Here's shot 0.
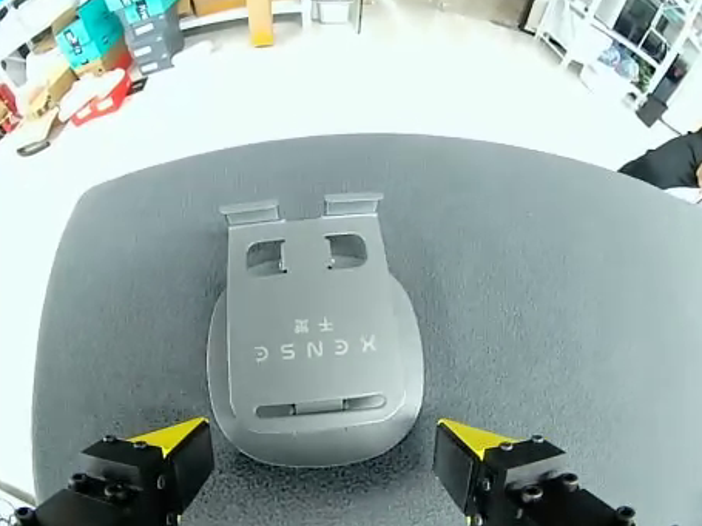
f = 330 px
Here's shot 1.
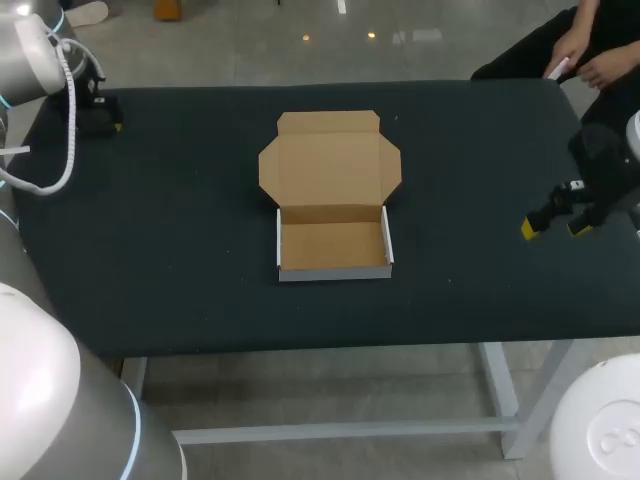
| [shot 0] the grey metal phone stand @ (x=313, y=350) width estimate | 0.08 meters |
